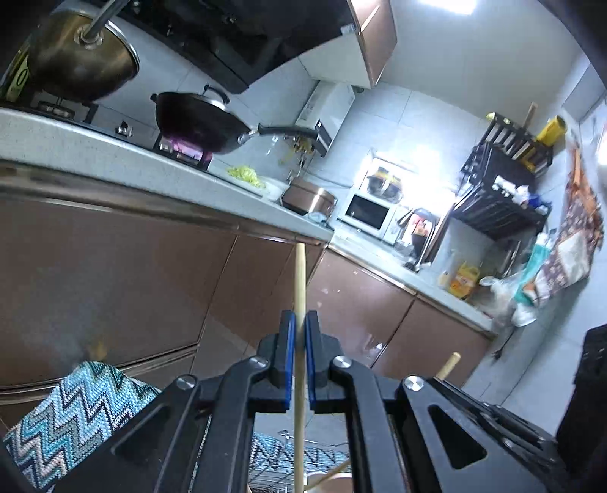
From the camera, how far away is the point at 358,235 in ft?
4.963

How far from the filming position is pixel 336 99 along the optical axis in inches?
49.24

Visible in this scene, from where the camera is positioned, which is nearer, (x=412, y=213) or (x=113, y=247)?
(x=113, y=247)

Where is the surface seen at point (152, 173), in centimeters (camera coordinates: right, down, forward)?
(-18.8, -10.4, 24.1)

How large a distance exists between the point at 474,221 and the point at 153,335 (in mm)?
1597

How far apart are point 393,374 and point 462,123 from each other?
1.752m

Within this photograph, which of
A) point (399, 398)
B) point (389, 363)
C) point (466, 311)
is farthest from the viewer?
point (389, 363)

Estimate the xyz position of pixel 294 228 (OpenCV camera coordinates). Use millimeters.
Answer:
(-17, -78, 667)

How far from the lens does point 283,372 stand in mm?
76

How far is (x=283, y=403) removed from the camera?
0.068m

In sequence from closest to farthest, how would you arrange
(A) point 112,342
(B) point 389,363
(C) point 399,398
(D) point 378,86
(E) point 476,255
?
(C) point 399,398
(A) point 112,342
(B) point 389,363
(E) point 476,255
(D) point 378,86

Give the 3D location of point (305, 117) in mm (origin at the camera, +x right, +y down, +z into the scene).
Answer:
(36, -833, 1233)

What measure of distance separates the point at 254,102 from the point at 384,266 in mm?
988

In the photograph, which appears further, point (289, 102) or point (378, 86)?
point (378, 86)

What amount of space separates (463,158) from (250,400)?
5.950ft

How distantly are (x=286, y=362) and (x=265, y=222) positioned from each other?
1.533 ft

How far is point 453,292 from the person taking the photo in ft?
3.960

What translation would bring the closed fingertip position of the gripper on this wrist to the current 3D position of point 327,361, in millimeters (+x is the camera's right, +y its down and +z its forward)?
(11, 6, -49)

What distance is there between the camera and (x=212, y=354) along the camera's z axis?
2.022 ft

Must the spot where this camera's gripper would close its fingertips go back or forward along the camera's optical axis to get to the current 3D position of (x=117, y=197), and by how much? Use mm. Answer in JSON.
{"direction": "forward", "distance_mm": 86}

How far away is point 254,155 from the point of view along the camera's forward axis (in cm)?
116.7

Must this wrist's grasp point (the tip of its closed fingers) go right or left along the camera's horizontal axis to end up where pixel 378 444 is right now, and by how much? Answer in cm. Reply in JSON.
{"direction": "right", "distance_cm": 2.1}

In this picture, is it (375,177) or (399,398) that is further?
(375,177)

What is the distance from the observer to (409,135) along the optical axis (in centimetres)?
139.4

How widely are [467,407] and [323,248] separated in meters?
0.944

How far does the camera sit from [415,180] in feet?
4.589

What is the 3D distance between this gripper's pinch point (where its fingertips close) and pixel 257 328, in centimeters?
74.4
